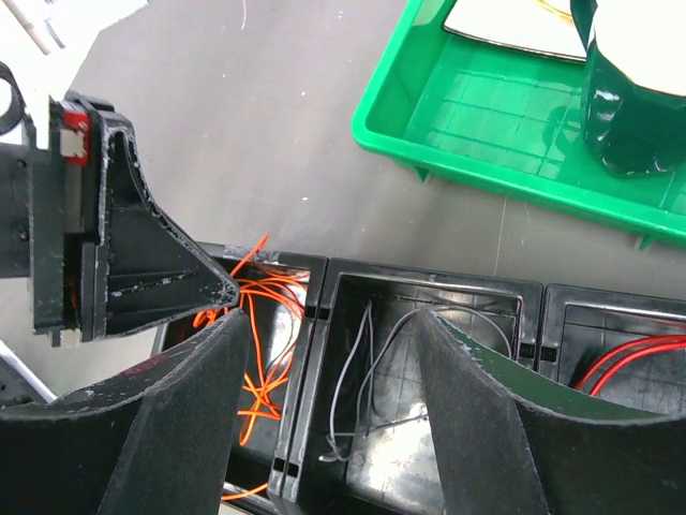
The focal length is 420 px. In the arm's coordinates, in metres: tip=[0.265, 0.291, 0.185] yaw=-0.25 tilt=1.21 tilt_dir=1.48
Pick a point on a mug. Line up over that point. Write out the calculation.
Mug: pixel (635, 85)
Where the gripper would land: (423, 356)
Gap right in the image ≈ 0.123 m
Gap up in the image ≈ 0.105 m
Image right, in the arm's axes = (cos(yaw), sin(yaw)) = (cos(-0.25), sin(-0.25)) = (0.969, -0.247)
Image up, in the arm's axes = (-sin(yaw), cos(yaw)) = (0.247, 0.969)
Move = gap right · image right + gap up · image up = 0.123 · (0.969, -0.247) + 0.105 · (0.247, 0.969) = (0.145, 0.071) m
Goal = tip + move = (0.265, 0.291) + (0.145, 0.071) = (0.410, 0.362) m
Distance to move = √(0.145² + 0.071²) = 0.161 m
Lined up already (within 0.02 m)? 0.161 ≥ 0.02, so no
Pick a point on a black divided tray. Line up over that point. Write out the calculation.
Black divided tray: pixel (251, 461)
Where the gripper would land: (423, 356)
Gap right in the image ≈ -0.136 m
Gap up in the image ≈ -0.076 m
Image right, in the arm's axes = (cos(yaw), sin(yaw)) = (cos(-0.25), sin(-0.25)) = (0.969, -0.247)
Image up, in the arm's axes = (-sin(yaw), cos(yaw)) = (0.247, 0.969)
Move = gap right · image right + gap up · image up = -0.136 · (0.969, -0.247) + (-0.076) · (0.247, 0.969) = (-0.151, -0.040) m
Goal = tip + move = (0.265, 0.291) + (-0.151, -0.040) = (0.114, 0.251) m
Distance to move = √((-0.151)² + (-0.040)²) = 0.156 m
Lined up already (within 0.02 m)? 0.156 ≥ 0.02, so no
